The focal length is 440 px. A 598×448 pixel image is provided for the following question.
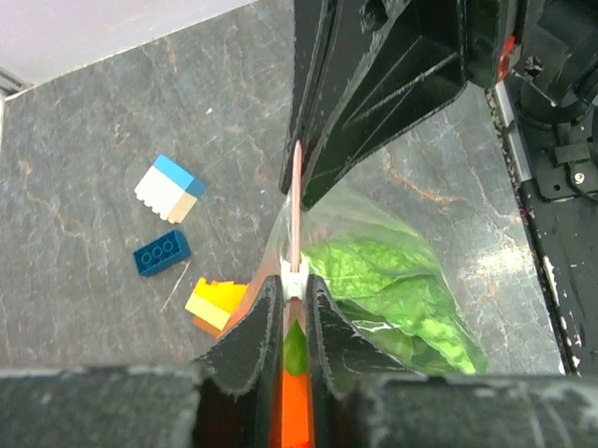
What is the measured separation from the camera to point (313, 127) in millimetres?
149

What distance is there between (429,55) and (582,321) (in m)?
0.342

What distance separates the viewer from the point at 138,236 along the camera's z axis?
1.835 ft

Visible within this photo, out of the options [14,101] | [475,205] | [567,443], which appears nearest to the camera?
[567,443]

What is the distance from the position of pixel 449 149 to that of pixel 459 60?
0.326 meters

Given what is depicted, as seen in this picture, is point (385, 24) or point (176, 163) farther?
point (176, 163)

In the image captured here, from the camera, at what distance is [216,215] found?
53.1 centimetres

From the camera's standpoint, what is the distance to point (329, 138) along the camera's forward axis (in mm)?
149

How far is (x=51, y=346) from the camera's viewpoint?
1.840 feet

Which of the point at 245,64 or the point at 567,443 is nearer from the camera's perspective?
the point at 567,443

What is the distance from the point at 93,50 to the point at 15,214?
28.4 cm

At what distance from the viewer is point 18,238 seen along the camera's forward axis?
0.627m

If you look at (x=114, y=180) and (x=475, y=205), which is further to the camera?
(x=114, y=180)

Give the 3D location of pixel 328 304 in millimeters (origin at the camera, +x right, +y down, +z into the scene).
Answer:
(8, 21, 114)

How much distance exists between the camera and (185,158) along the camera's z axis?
56.8cm

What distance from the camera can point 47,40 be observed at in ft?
2.212

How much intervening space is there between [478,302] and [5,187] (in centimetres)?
68.4

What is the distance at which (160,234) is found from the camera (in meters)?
0.550

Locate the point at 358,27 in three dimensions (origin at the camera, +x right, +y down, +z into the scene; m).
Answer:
(0.017, -0.056, 0.125)

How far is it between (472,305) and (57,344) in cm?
50.7

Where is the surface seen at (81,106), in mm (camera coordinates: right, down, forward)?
(-327, -176, 654)

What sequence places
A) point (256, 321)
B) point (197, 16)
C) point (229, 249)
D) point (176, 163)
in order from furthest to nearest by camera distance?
point (197, 16)
point (176, 163)
point (229, 249)
point (256, 321)

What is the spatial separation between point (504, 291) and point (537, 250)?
51 millimetres
